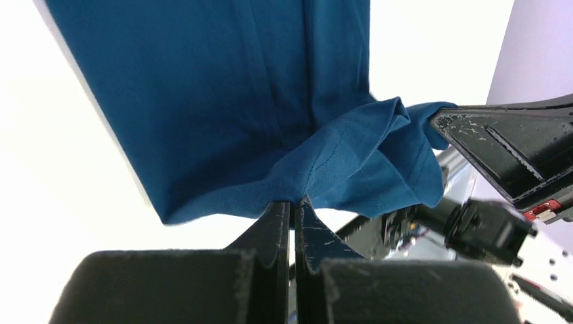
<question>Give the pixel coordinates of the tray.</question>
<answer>I don't see the tray anywhere in the frame.</answer>
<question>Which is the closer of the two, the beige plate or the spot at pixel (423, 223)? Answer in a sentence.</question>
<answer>I don't see the beige plate anywhere in the frame.</answer>
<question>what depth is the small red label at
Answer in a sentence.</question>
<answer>Looking through the camera, the small red label is about 18.9 centimetres away.</answer>
